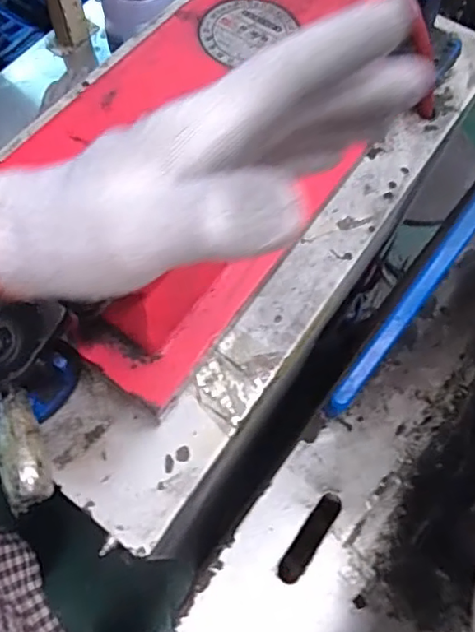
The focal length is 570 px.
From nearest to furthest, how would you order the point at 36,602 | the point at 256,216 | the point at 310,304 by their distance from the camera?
the point at 256,216
the point at 310,304
the point at 36,602

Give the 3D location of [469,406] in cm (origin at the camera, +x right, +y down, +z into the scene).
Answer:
(21.4, 8.2, 54.2)

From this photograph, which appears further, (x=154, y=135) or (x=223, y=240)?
(x=154, y=135)

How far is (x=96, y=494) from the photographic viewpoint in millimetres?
501

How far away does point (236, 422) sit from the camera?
0.53m

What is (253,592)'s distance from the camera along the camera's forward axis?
48.3 centimetres

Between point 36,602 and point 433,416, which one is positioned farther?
point 36,602

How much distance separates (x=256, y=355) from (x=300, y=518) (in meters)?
0.15

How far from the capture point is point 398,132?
657 mm

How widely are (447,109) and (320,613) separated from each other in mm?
561

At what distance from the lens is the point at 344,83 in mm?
210

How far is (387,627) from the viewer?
47.5cm

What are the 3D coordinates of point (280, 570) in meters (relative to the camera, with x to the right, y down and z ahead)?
(0.035, 0.206, 0.488)

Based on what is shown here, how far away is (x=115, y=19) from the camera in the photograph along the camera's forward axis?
0.78 m

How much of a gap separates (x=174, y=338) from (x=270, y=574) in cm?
20.8

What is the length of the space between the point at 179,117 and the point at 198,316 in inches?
12.82

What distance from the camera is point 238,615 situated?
478 mm

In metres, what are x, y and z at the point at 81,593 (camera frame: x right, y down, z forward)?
(-0.325, 0.569, 1.238)

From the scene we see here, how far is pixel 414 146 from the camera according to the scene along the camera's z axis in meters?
0.66

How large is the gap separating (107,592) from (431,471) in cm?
95.7

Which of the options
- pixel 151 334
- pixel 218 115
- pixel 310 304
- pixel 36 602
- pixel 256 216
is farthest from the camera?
pixel 36 602

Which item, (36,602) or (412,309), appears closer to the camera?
(412,309)

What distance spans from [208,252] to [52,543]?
1.24m
